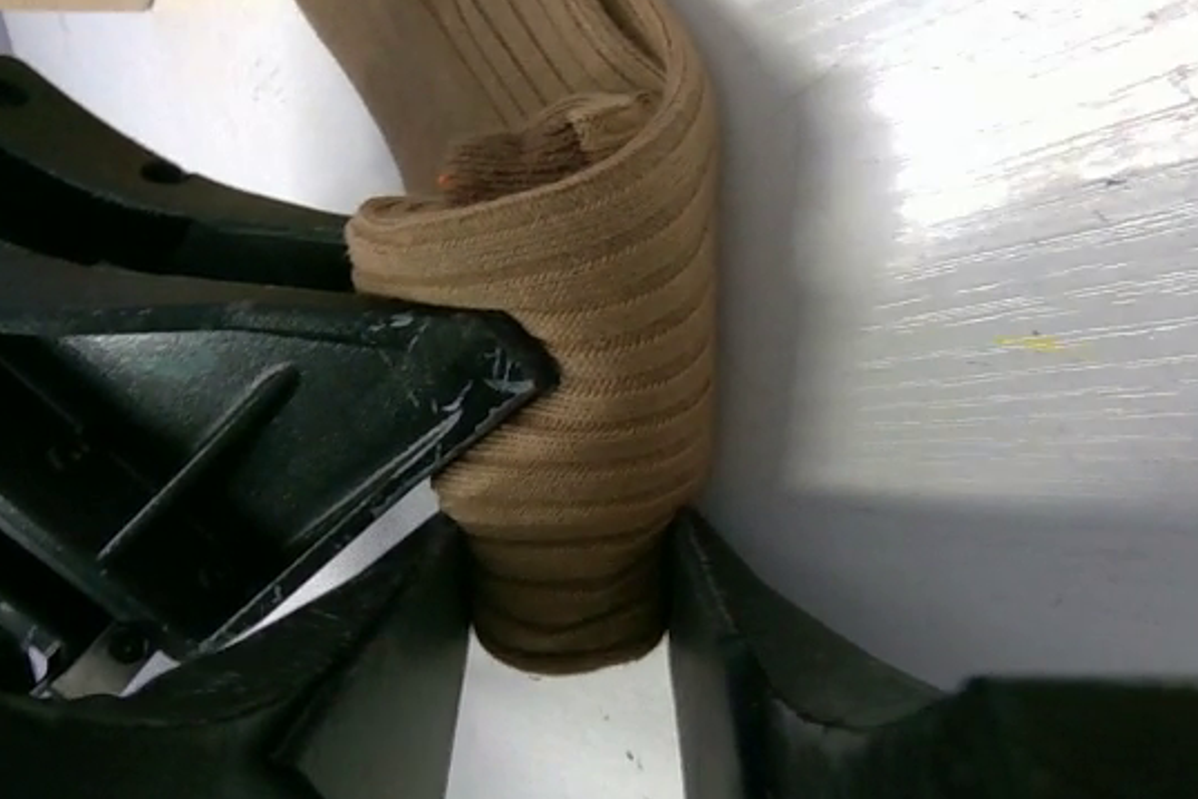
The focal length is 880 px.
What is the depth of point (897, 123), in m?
0.101
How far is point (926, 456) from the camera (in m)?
0.109
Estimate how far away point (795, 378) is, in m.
0.123
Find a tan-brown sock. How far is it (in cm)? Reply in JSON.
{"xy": [529, 79], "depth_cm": 14.0}
